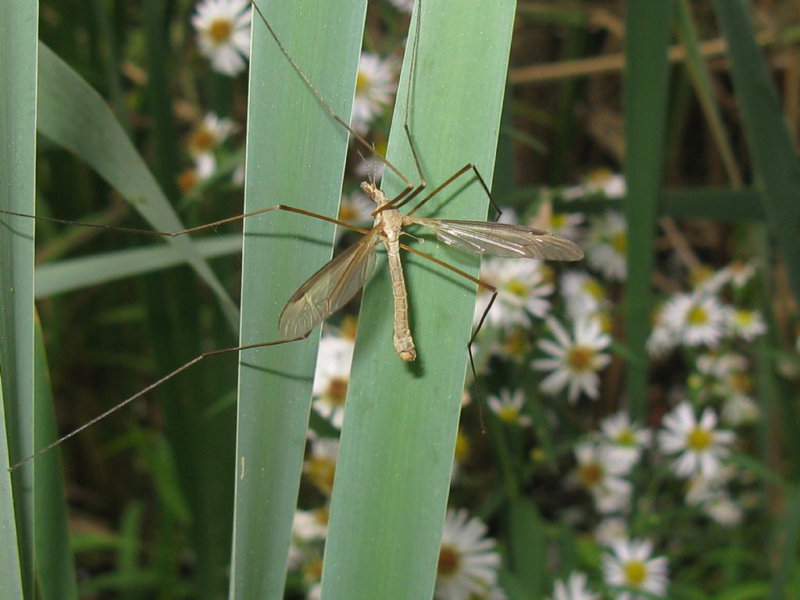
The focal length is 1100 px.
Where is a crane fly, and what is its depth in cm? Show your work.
Location: (389, 233)
Endpoints: (283, 309), (569, 240)
Span in pixels = √((569 - 283)² + (309 - 240)²) = 294 px
Real span ≈ 4.3 cm
Depth = focal length × real span / span in pixels = 1100 × 4.3 / 294 = 16.1 cm
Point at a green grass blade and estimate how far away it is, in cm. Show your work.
Location: (111, 157)
Endpoints: (39, 46), (236, 327)
Span in pixels = √((236 - 39)² + (327 - 46)²) = 343 px
Real span ≈ 4.8 cm
Depth = focal length × real span / span in pixels = 1100 × 4.8 / 343 = 15.4 cm
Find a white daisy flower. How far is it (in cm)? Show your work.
Location: (332, 377)
Endpoints: (331, 424), (336, 336)
Span in pixels = √((336 - 331)² + (424 - 336)²) = 88 px
Real span ≈ 1.7 cm
Depth = focal length × real span / span in pixels = 1100 × 1.7 / 88 = 21.2 cm
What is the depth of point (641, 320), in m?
0.219
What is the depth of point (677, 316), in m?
0.255
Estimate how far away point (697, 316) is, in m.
0.253
